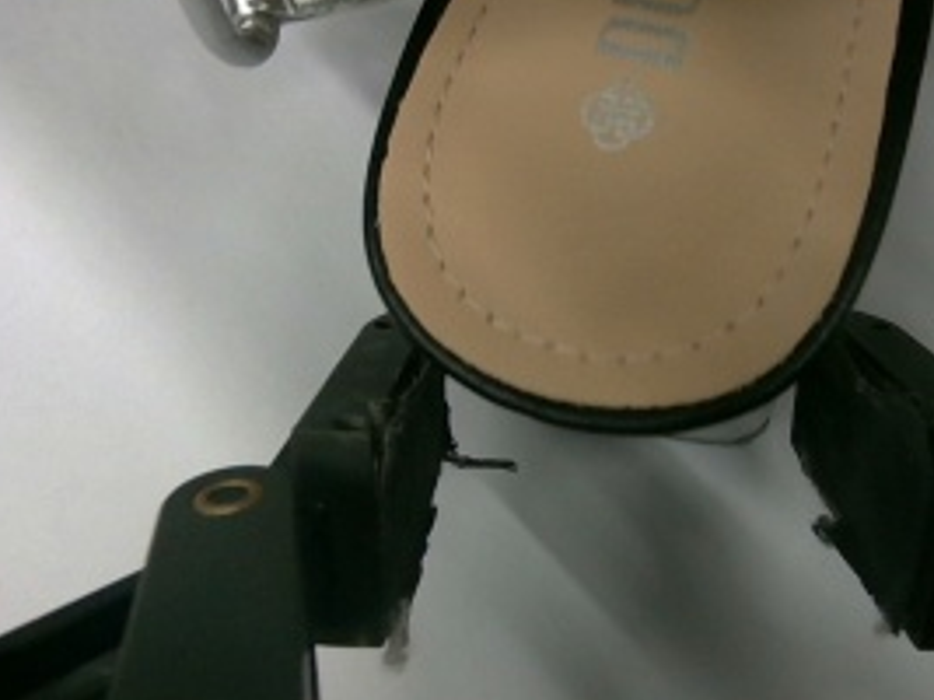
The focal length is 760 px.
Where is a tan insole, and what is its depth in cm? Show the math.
Location: (631, 166)
Opposite edges: (403, 100), (874, 167)
Span in pixels = √((874 - 403)² + (167 - 100)²) = 476 px
Actual span ≈ 5.2 cm
Depth = focal length · actual span / span in pixels = 760 · 5.2 / 476 = 8.3 cm
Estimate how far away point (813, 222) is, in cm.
8.1
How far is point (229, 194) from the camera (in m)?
0.14
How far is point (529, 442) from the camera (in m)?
0.12
